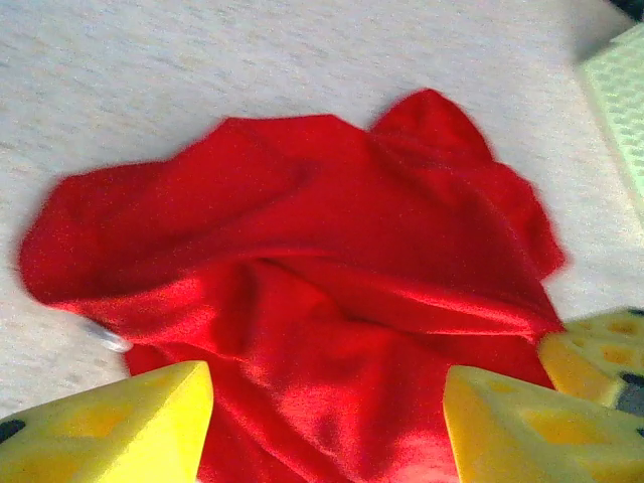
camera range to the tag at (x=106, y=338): 8.4 inches
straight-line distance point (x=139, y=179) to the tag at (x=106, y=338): 3.5 inches
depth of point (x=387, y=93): 13.4 inches
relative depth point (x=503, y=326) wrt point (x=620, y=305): -11.2 inches
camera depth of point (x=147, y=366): 8.5 inches
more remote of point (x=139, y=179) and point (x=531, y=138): point (x=531, y=138)
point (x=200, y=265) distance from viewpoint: 7.6 inches
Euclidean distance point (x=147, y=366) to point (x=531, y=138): 17.0 inches
